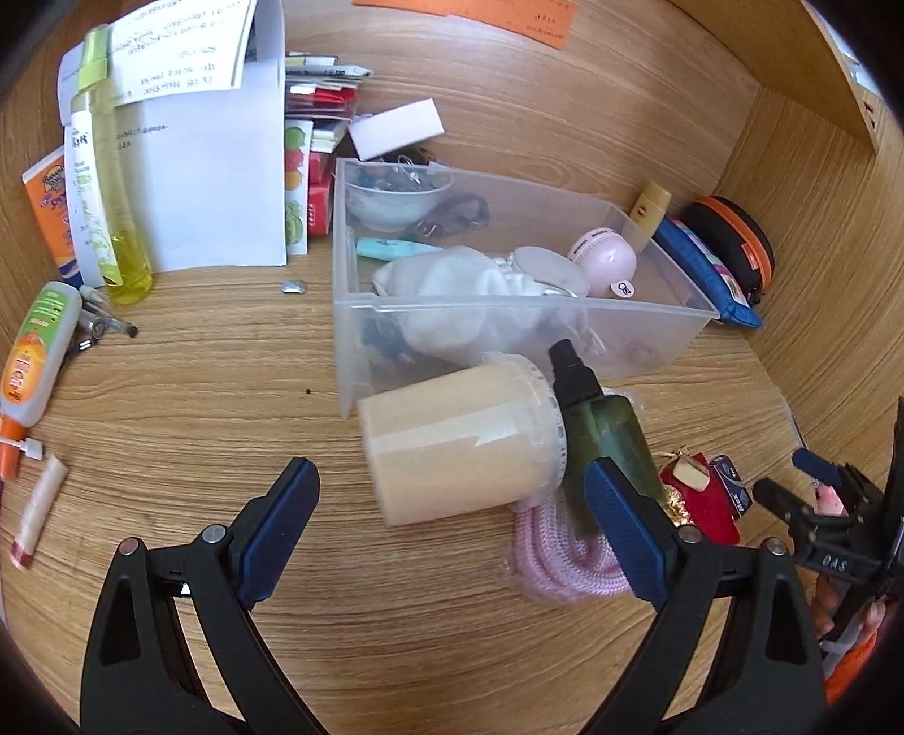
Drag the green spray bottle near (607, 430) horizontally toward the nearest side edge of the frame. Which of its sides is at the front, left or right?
right
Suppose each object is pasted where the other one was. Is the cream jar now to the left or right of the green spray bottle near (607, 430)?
right
